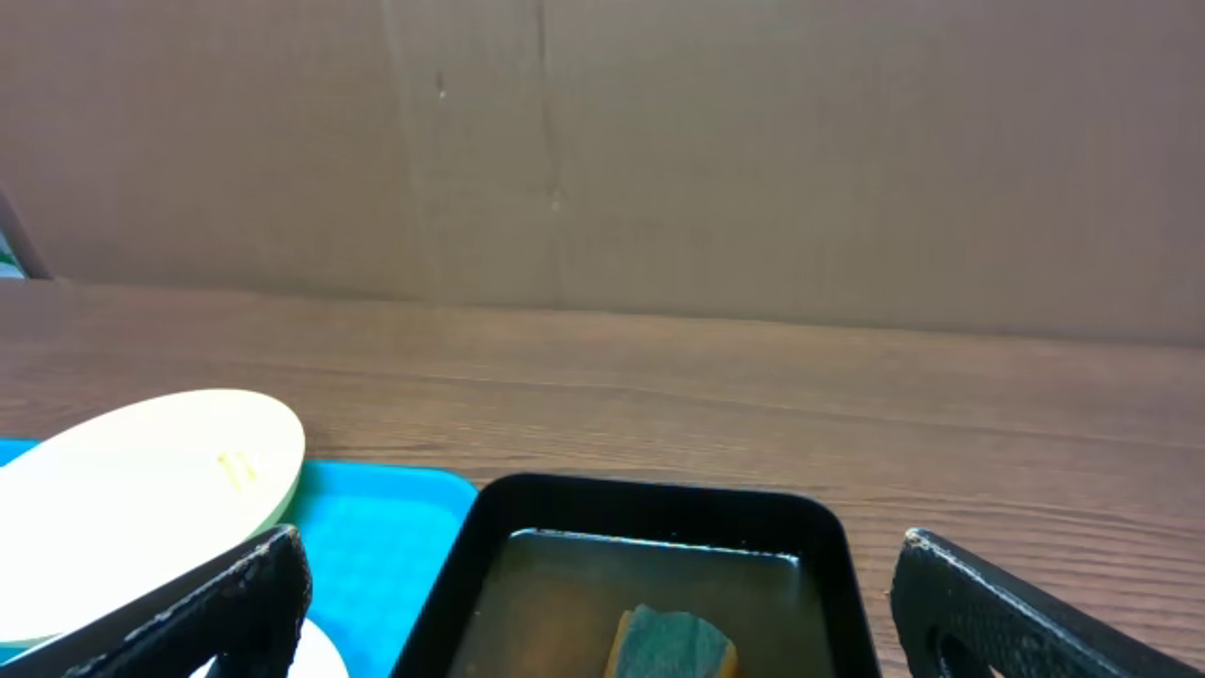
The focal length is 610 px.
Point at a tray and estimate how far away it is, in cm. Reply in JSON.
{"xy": [578, 547], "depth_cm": 34.1}
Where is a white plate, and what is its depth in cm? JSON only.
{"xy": [147, 488], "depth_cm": 37.9}
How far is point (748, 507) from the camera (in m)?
0.323
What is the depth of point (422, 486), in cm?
37.0
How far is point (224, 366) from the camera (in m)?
0.549
